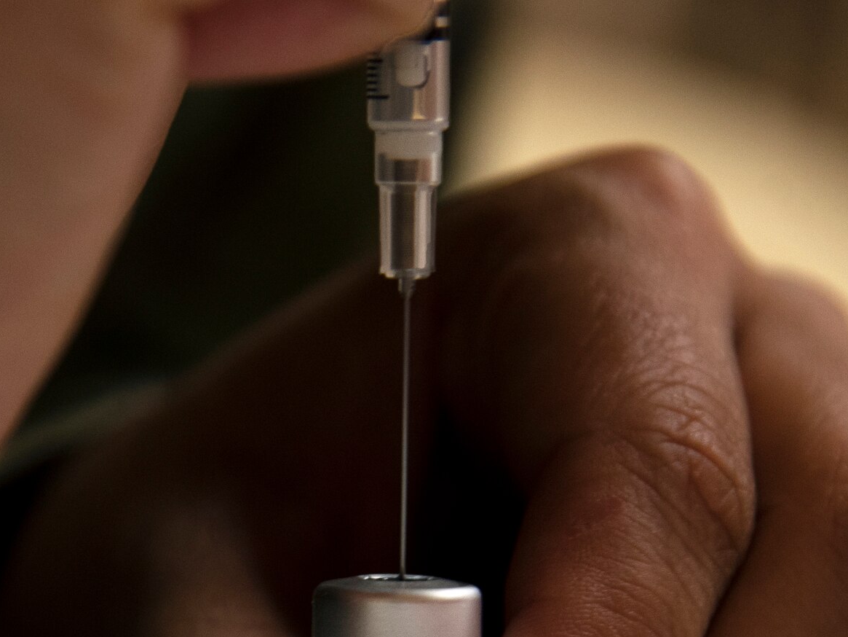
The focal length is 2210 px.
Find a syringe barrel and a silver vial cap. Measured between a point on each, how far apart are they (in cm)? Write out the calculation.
Syringe barrel: at (408, 145), depth ≈ 19.0 cm
Silver vial cap: at (397, 619), depth ≈ 17.6 cm
Offset in the image plane ≈ 4.0 cm
Depth offset = 19.0 - 17.6 = 1.4 cm
Total distance = √(offset in the image plane² + depth offset²) = √(4.0² + 1.4²) = 4.2 cm
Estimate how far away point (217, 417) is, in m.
0.226
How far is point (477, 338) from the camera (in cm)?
21.3
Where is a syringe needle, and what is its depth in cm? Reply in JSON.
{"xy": [405, 425], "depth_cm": 18.3}
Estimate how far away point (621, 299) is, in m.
0.200
